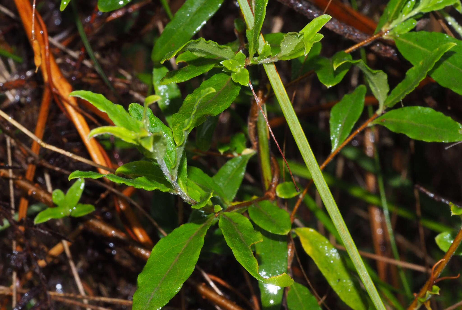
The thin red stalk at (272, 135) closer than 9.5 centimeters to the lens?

No

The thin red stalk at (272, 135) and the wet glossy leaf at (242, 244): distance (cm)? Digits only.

4.2

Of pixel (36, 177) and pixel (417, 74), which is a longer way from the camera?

pixel (36, 177)

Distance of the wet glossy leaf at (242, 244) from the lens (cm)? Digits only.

18.4

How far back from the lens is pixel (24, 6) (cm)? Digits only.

26.5

